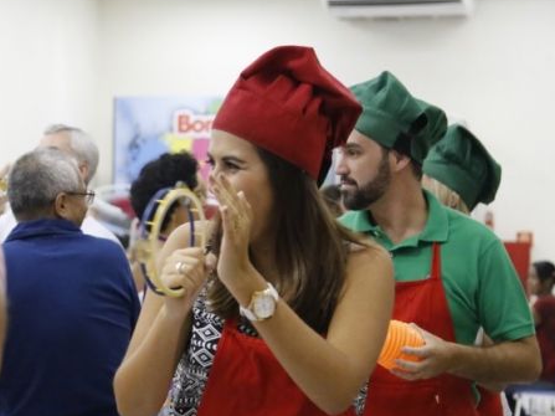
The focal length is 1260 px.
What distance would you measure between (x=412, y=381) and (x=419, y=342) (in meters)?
0.14

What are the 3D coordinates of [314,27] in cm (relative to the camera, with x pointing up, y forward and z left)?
(192, 1357, -40)

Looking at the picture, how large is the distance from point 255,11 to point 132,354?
38.9 ft

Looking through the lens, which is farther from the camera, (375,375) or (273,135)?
(375,375)

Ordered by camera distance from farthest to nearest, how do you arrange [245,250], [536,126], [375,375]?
[536,126], [375,375], [245,250]

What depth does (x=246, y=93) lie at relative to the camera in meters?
2.20

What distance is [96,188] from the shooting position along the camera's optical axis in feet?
44.3

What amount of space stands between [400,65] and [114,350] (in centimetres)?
1033

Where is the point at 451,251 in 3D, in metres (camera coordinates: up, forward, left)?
(-0.11, 3.18, -0.44)

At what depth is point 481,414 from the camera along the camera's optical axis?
11.5 ft

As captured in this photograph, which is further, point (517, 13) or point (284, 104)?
point (517, 13)

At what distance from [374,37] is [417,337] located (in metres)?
10.7

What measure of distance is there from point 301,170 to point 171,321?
38 cm

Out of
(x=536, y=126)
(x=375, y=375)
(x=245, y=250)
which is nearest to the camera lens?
(x=245, y=250)

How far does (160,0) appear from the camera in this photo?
14113 mm

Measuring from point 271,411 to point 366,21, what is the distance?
37.9 ft

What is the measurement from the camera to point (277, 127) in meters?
2.18

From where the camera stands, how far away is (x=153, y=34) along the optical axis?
14.1 m

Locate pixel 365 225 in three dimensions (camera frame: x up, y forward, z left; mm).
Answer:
(-46, 3314, -231)

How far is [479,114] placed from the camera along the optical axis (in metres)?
13.1

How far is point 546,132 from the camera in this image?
12.9 metres

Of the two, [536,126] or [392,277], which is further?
[536,126]

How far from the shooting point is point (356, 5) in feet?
42.6
